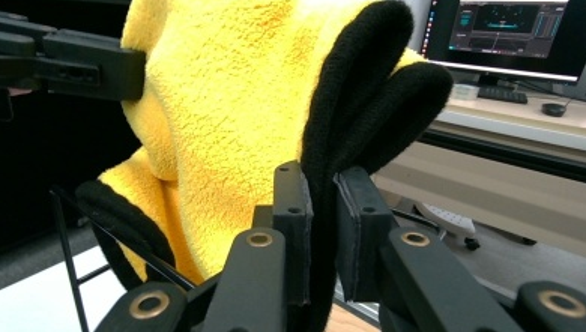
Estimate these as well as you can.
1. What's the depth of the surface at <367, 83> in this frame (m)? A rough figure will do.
0.09
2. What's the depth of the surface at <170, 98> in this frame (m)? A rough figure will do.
0.12
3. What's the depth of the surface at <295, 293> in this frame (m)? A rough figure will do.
0.08
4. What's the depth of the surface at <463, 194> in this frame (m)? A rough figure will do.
1.24
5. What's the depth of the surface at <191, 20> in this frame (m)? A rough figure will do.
0.13
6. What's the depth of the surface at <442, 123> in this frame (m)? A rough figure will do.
1.17
